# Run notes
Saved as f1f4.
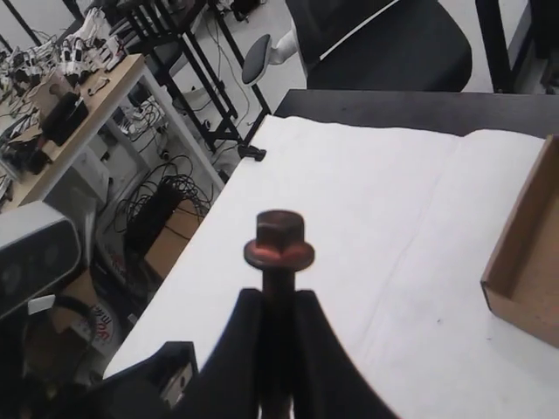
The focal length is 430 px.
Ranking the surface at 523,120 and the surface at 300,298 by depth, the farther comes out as the surface at 523,120.
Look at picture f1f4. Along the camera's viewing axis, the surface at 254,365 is 9 cm out.
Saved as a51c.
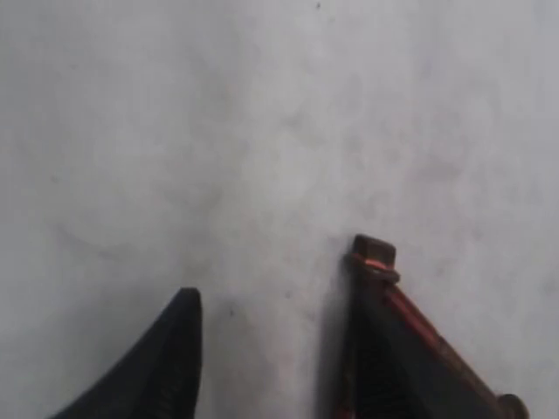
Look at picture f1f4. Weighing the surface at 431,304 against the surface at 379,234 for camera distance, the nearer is the surface at 431,304.
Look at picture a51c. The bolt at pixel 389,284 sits 14 cm from the camera.
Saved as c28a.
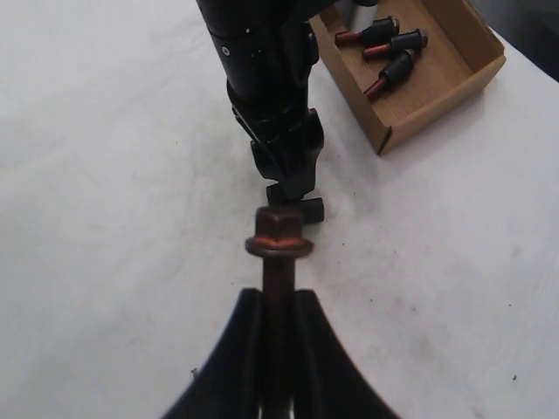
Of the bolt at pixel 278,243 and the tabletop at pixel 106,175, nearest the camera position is the bolt.
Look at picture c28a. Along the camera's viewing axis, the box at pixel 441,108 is 35 cm out.
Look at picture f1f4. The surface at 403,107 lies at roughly 59 cm from the camera.
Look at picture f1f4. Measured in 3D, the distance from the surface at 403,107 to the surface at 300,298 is 52 cm.
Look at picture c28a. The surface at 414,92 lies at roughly 39 cm from the camera.
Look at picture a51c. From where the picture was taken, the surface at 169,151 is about 13 cm away.
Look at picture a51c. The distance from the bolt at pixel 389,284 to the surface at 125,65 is 10 cm.
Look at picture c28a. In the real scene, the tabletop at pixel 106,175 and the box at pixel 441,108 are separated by 27 cm, point to point.
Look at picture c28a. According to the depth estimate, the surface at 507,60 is 39 cm from the camera.
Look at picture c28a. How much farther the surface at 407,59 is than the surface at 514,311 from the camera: 6 cm.
